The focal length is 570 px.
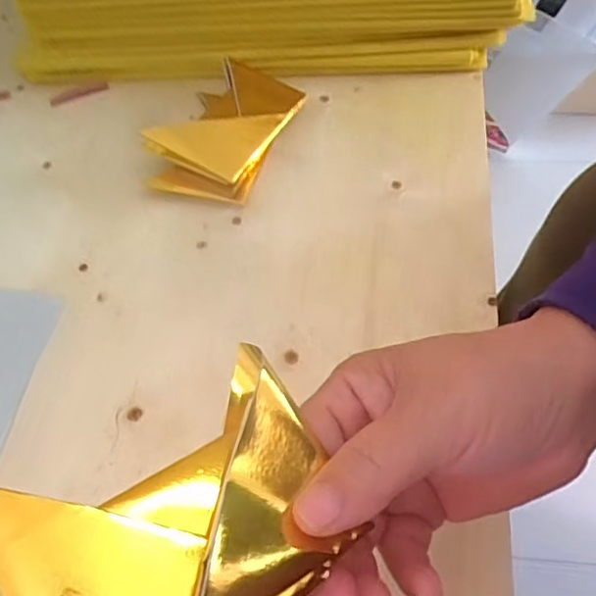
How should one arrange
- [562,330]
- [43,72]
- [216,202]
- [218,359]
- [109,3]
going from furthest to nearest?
1. [43,72]
2. [109,3]
3. [216,202]
4. [218,359]
5. [562,330]

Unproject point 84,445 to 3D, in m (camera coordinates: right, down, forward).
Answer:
(-0.115, 0.080, 0.307)

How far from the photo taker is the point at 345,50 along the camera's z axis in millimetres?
429

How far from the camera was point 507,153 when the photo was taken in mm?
933

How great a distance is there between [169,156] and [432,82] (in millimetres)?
209

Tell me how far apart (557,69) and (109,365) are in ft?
2.472

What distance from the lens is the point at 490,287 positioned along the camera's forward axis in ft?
1.110

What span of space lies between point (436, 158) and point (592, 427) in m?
0.243

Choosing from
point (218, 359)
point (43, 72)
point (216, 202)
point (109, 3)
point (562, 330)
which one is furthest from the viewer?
point (43, 72)

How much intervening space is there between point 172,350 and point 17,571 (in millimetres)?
201

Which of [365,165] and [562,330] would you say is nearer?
[562,330]

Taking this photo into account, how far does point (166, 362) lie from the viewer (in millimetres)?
330

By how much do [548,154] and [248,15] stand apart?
68.5 centimetres

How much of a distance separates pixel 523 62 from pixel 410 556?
0.759 m

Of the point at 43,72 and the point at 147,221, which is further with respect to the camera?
the point at 43,72

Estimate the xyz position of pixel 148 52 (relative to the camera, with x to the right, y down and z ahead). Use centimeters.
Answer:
(-11.8, -19.4, 44.9)

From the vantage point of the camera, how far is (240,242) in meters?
0.369

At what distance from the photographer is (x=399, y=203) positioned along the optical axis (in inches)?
14.72

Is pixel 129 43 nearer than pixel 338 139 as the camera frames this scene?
No

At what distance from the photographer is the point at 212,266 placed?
36.3cm

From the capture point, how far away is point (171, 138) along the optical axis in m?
0.382

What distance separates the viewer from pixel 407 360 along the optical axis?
19.6cm

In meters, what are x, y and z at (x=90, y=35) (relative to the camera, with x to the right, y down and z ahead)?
(-0.161, -0.204, 0.442)
